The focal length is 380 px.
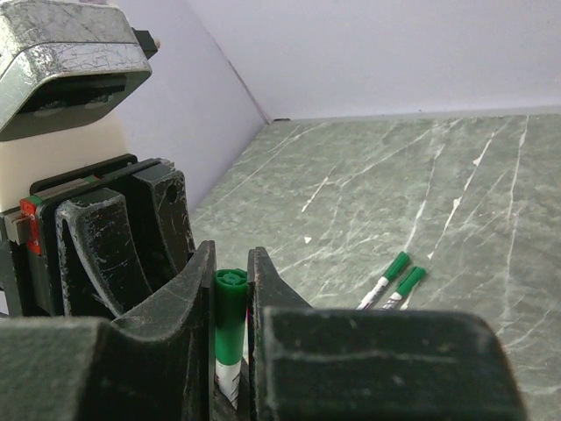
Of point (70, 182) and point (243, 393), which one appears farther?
point (243, 393)

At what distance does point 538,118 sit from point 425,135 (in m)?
0.142

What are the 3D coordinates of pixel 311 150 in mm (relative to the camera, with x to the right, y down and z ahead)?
(58, -115, 738)

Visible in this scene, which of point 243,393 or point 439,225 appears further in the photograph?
point 439,225

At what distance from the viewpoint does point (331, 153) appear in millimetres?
698

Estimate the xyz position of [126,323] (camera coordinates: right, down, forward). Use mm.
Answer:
(-31, 23, 74)

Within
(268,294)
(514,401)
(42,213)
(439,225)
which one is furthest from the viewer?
(439,225)

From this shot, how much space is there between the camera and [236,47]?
0.792 meters

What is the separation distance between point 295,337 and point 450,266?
0.450 meters

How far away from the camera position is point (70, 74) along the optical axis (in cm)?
9.6

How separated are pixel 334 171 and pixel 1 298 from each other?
598 millimetres

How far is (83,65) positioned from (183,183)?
71mm

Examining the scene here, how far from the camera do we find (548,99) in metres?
0.533

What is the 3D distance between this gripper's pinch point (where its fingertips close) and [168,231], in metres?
0.032

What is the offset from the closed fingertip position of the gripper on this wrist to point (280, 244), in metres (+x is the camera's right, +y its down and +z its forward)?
(0.016, 0.035, 0.456)

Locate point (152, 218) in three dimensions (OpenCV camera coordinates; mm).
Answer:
(-52, 3, 150)

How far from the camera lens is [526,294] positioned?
1.254 ft

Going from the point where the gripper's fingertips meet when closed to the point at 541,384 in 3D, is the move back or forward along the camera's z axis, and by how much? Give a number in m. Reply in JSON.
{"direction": "forward", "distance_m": 0.182}

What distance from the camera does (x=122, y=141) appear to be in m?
0.158

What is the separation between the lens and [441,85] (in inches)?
23.98

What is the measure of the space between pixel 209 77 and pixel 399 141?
17.05 inches

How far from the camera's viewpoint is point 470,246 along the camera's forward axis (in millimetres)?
444

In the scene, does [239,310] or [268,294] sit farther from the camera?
[239,310]

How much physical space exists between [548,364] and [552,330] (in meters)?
0.032

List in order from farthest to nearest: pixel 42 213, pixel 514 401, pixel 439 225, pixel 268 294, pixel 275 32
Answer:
pixel 275 32 > pixel 439 225 > pixel 42 213 > pixel 268 294 > pixel 514 401

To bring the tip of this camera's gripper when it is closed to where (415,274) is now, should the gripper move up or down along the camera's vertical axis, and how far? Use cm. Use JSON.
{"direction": "down", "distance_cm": 5.4}

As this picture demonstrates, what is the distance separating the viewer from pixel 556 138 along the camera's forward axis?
48.6 centimetres
